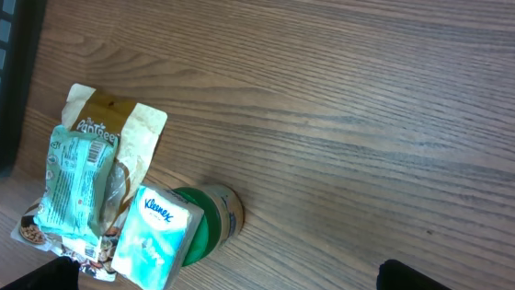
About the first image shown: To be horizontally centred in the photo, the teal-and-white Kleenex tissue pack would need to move right.
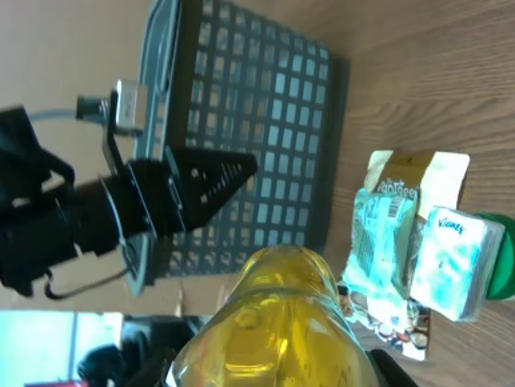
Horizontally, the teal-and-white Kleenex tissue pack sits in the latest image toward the right.
